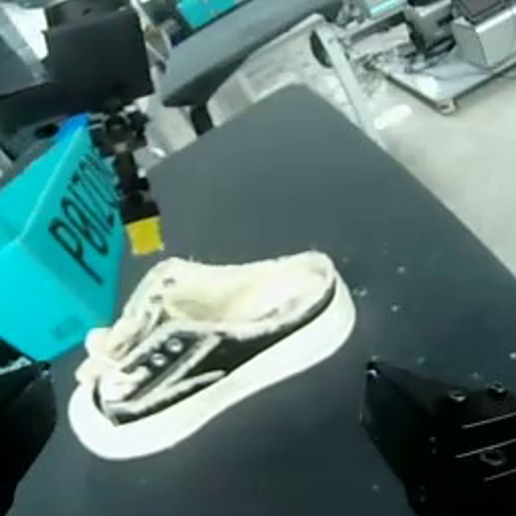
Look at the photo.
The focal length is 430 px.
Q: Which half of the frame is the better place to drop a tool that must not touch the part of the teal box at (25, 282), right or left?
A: right
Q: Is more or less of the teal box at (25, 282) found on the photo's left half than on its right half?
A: more
